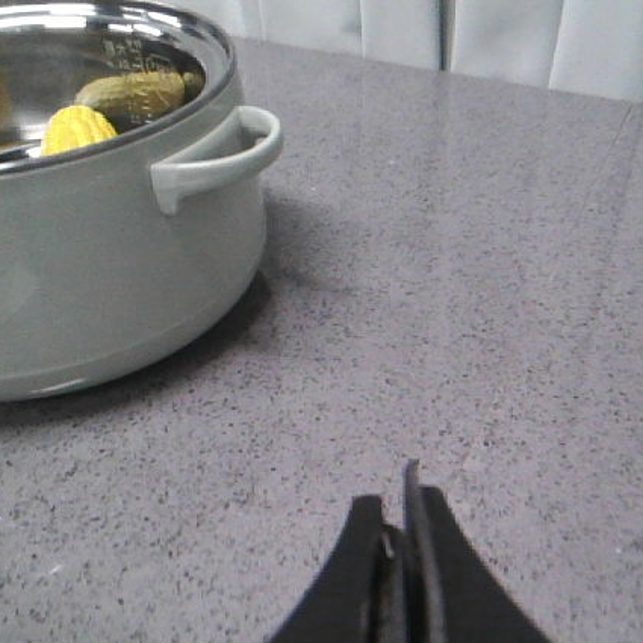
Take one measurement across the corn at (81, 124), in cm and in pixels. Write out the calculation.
Real span ≈ 3.4 cm
Edge pixels: (44, 134), (104, 119)
Span in the image = √((104 - 44)² + (134 - 119)²) = 62 px
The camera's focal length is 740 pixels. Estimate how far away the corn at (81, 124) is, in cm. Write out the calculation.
Distance from the camera = focal length × real span / span in the image = 740 × 3.4 / 62 = 40.6 cm
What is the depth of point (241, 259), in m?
0.399
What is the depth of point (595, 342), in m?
0.425
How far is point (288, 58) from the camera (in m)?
0.766
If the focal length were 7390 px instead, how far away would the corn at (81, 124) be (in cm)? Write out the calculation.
Distance from the camera = focal length × real span / span in the image = 7390 × 3.4 / 62 = 405.3 cm
